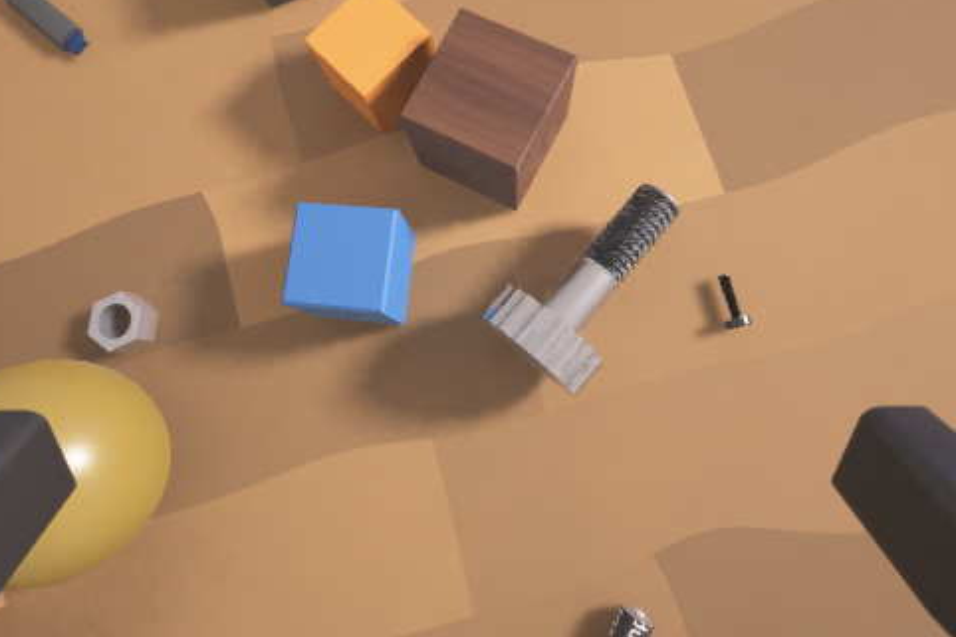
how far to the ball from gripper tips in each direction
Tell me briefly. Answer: 4 in left, 2 in down and 2 in forward to get there.
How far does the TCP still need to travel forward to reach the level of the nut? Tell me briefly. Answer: Looks like 5 in.
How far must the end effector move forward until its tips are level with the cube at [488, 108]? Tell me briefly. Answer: Still 5 in.
